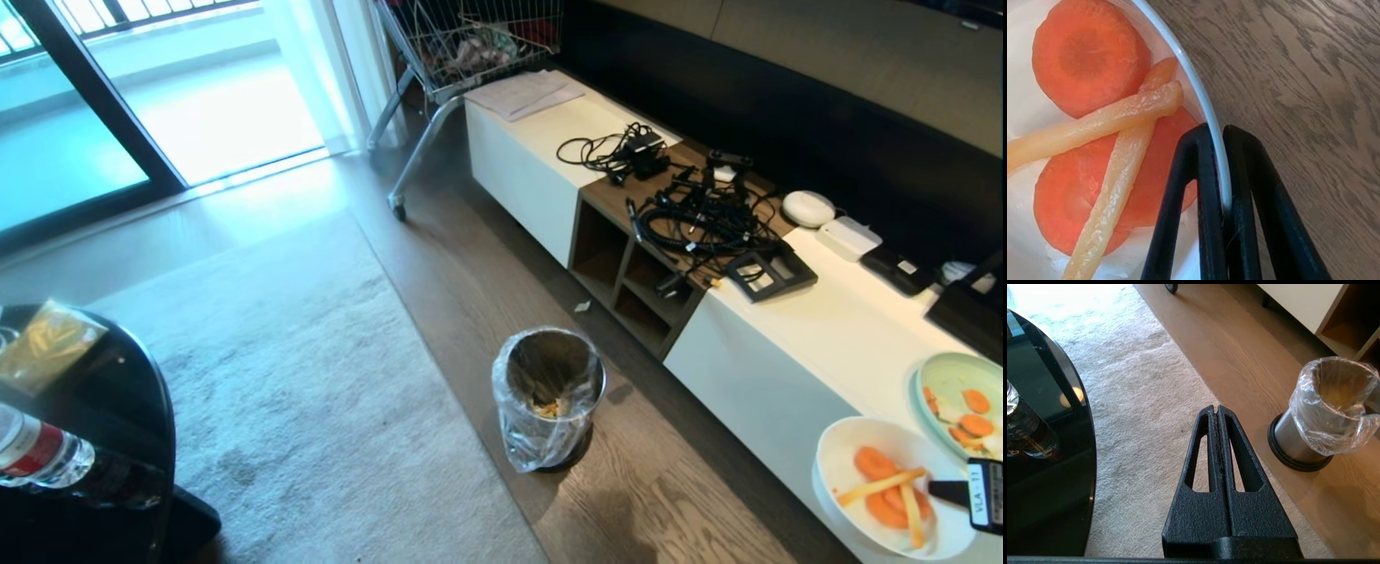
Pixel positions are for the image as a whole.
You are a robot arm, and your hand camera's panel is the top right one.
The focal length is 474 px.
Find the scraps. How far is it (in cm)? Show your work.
Position in the image: (1087, 55)
Edge pixels: (1050, 11), (1120, 98)
Size in the image = sqrt((1120 - 1050)^2 + (98 - 11)^2) = 112 px
Physical size: about 3.3 cm
Depth = focal length * physical size / size in the image = 474 * 3.3 / 112 = 14.0 cm
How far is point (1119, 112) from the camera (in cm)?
12.9
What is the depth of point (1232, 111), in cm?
72.6
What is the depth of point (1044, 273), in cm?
16.7
